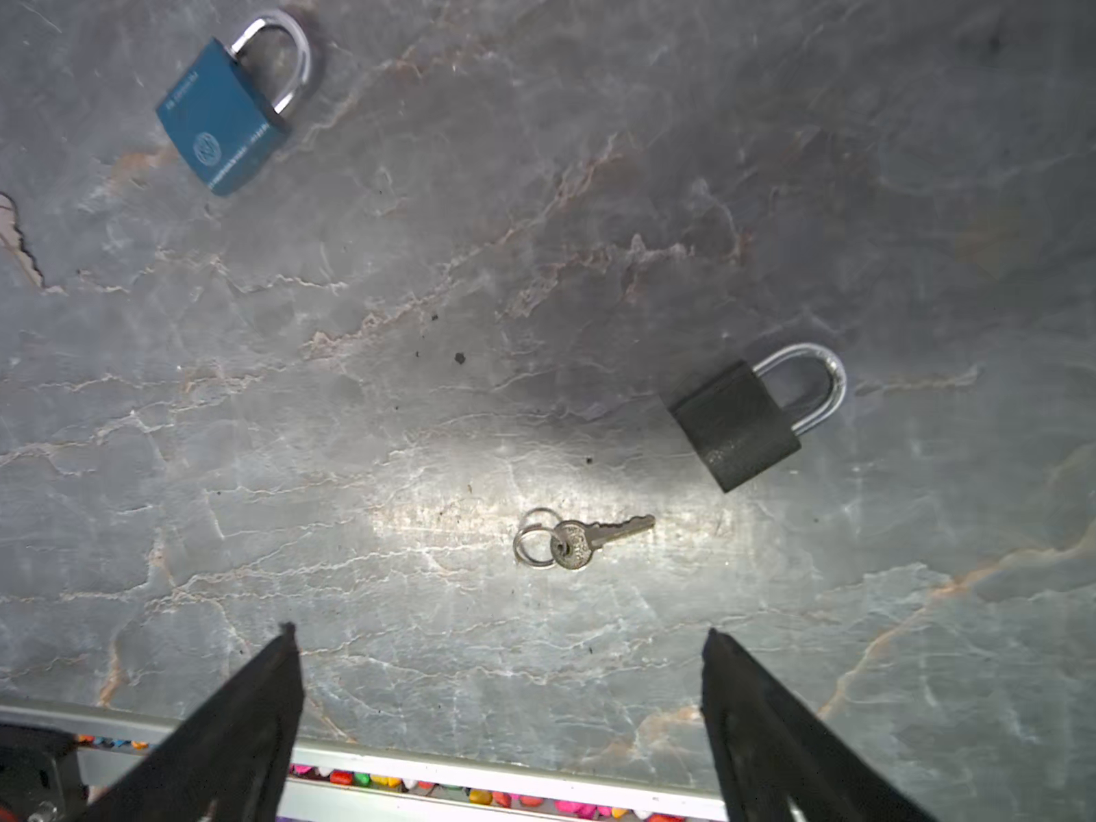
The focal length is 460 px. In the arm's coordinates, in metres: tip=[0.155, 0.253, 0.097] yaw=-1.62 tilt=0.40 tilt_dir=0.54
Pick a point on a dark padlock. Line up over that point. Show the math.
Dark padlock: at (743, 435)
Going straight down, the gripper lands at: (547, 504)
Offset right in the image ≈ 0.064 m
Offset up in the image ≈ 0.031 m
Image right, in the arm's axes = (cos(yaw), sin(yaw)) = (cos(-1.62), sin(-1.62)) = (-0.049, -0.999)
Image up, in the arm's axes = (-sin(yaw), cos(yaw)) = (0.999, -0.049)
Move = offset right × image right + offset up × image up = 0.064 × (-0.049, -0.999) + 0.031 × (0.999, -0.049) = (0.028, -0.065) m
New position = tip + move = (0.155, 0.253) + (0.028, -0.065) = (0.183, 0.188) m
Length of the move = √(0.028² + (-0.065)²) = 0.071 m
Lined up to begin with (within 0.02 m)? 0.071 ≥ 0.02, so no
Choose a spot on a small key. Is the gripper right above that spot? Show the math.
Small key: at (579, 538)
Going straight down, the gripper lands at: (547, 504)
Offset right in the image ≈ 0.013 m
Offset up in the image ≈ -0.010 m
Image right, in the arm's axes = (cos(yaw), sin(yaw)) = (cos(-1.62), sin(-1.62)) = (-0.049, -0.999)
Image up, in the arm's axes = (-sin(yaw), cos(yaw)) = (0.999, -0.049)
Move = offset right × image right + offset up × image up = 0.013 × (-0.049, -0.999) + (-0.010) × (0.999, -0.049) = (-0.011, -0.012) m
New position = tip + move = (0.155, 0.253) + (-0.011, -0.012) = (0.144, 0.241) m
Length of the move = √((-0.011)² + (-0.012)²) = 0.016 m
Lined up (within 0.02 m)? 0.016 < 0.02, so yes
